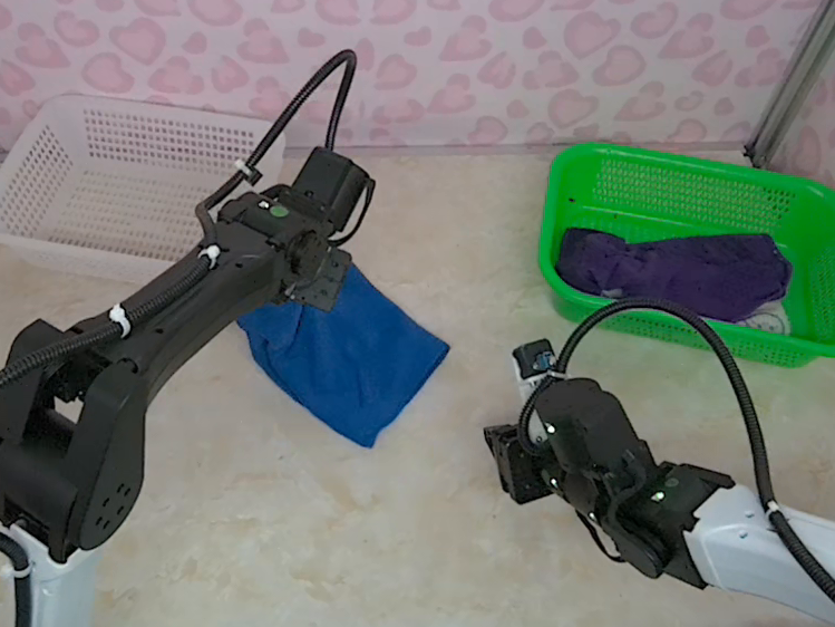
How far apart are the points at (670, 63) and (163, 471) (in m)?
0.85
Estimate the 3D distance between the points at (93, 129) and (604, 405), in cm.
80.0
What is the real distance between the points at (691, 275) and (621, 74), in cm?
30.3
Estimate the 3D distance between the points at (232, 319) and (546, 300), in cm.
55.7
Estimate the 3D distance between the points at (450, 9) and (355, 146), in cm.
26.5
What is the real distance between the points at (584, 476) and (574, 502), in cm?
4.1
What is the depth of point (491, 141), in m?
1.26
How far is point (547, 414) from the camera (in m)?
0.69
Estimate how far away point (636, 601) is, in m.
0.84
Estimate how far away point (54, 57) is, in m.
1.14
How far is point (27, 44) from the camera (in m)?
1.12
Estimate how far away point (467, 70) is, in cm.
116.3
